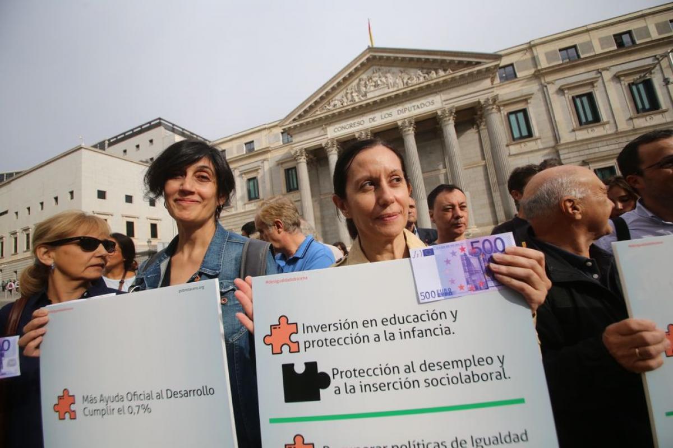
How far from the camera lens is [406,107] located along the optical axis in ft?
77.4

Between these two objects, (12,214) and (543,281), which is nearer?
(543,281)

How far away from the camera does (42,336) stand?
5.62 feet

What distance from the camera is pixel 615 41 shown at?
22.4m

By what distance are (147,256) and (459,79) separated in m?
30.3

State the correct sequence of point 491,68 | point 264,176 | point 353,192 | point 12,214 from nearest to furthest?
1. point 353,192
2. point 491,68
3. point 264,176
4. point 12,214

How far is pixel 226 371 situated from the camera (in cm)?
138

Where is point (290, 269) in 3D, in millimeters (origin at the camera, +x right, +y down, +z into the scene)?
(-434, 434, 2934)

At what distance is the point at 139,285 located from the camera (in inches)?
82.0

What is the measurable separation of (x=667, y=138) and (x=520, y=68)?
26.5 meters

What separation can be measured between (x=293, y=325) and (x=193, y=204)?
3.71 feet

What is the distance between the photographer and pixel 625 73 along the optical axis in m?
21.2

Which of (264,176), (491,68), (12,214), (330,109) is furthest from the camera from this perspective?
(12,214)

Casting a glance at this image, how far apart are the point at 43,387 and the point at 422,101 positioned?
82.5 ft

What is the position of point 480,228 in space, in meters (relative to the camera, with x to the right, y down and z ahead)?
(10.00, 0.33, 21.38)

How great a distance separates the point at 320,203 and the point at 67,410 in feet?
86.2

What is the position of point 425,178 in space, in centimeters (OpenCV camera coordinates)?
(717, -369, 2491)

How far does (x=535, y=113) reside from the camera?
900 inches

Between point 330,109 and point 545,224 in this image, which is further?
point 330,109

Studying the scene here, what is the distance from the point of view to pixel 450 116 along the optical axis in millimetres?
22359

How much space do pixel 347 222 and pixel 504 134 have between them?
25.4m

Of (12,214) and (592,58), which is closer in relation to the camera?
(592,58)

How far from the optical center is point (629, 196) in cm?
455
